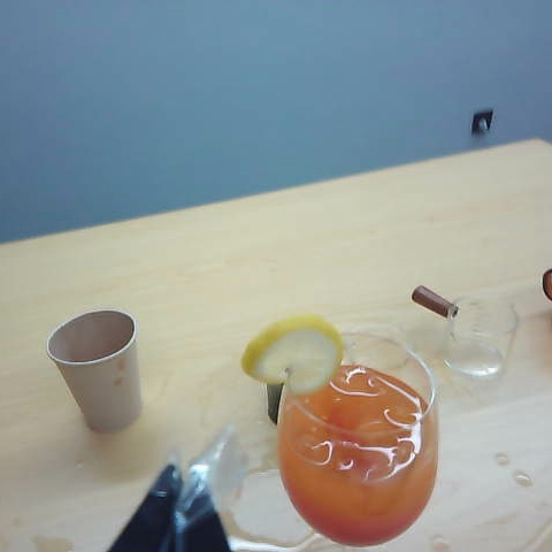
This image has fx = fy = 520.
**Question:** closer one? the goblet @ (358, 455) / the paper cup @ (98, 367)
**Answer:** The goblet

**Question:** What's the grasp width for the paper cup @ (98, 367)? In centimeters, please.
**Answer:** ~6.5 cm

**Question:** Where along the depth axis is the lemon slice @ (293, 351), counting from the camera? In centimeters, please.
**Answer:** ~24.6 cm

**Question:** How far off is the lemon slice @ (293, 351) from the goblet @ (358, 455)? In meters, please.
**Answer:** ~0.053 m

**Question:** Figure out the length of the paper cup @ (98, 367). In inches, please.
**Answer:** ~4.3 in

